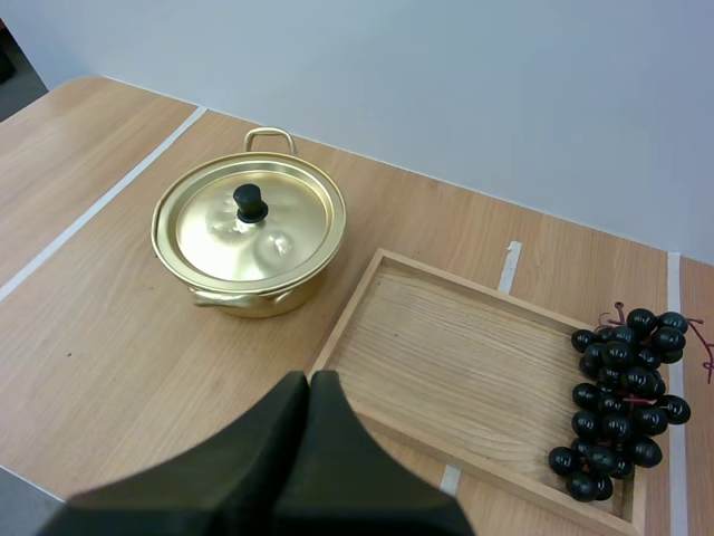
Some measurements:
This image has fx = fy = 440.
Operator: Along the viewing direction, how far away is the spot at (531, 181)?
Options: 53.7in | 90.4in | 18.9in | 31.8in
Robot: 18.9in
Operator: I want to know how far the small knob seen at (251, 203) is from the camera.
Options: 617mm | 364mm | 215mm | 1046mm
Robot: 364mm
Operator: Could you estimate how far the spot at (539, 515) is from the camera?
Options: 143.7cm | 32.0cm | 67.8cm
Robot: 32.0cm
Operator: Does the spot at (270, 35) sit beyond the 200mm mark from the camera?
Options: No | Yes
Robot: Yes
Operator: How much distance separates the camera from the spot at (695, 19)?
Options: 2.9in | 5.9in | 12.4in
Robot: 12.4in
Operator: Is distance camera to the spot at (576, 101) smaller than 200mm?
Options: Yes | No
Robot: No
